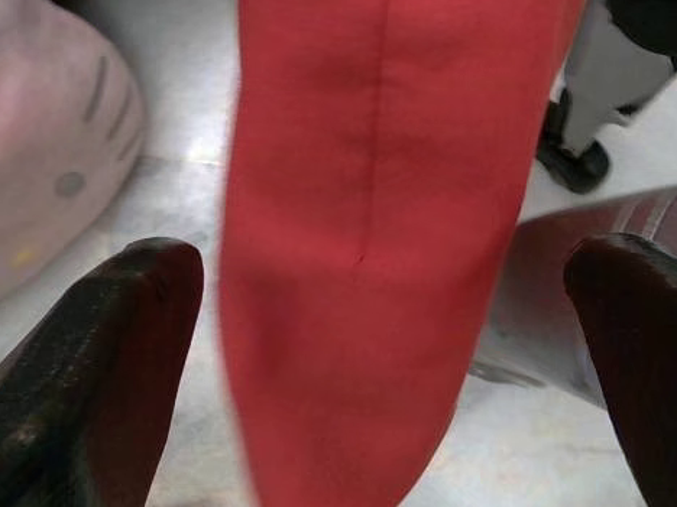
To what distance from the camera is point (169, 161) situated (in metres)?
0.72

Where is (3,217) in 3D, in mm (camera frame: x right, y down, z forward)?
(-289, -32, 503)

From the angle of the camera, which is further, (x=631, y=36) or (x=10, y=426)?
(x=631, y=36)

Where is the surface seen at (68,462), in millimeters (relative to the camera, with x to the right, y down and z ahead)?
(-27, 21, 60)

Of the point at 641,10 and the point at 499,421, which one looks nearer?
the point at 641,10

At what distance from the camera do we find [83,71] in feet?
1.90

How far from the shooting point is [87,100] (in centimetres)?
59.1

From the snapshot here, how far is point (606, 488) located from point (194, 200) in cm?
59.5

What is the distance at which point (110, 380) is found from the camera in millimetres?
66

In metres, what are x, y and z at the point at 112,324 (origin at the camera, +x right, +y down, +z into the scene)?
(-0.027, 0.008, 0.070)

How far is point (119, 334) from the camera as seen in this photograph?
6.9 cm

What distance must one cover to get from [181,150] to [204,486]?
1.352ft

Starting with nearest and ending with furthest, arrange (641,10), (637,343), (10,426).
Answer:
1. (10,426)
2. (637,343)
3. (641,10)

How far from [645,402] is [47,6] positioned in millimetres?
592

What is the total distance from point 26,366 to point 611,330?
0.265ft

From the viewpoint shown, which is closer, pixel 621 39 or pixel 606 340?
pixel 606 340

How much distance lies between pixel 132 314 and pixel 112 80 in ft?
2.06

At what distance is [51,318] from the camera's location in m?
0.07

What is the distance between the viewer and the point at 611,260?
3.64 inches

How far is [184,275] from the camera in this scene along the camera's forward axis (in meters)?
0.10

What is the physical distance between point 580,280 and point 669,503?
37mm

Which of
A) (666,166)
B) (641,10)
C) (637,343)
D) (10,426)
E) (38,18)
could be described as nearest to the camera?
(10,426)

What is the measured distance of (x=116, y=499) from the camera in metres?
0.07
